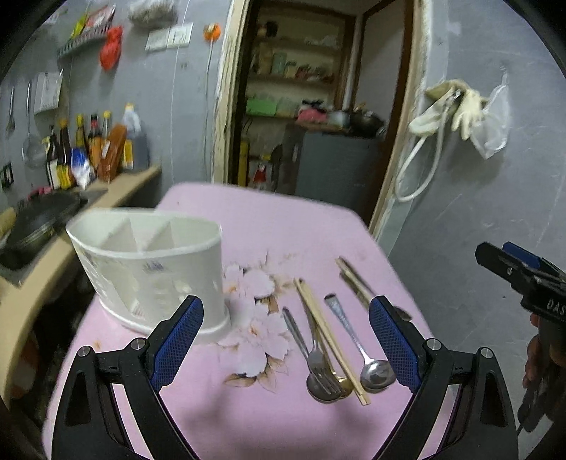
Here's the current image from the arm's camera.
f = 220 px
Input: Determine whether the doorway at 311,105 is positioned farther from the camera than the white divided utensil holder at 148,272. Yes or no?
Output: Yes.
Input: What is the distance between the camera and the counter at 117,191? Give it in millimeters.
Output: 494 millimeters.
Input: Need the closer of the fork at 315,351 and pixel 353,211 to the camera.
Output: The fork at 315,351.
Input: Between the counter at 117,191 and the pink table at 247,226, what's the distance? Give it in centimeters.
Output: 44.9 centimeters.
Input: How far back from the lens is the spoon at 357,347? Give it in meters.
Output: 0.232 meters.
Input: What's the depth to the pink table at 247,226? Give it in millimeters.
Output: 412 millimeters.
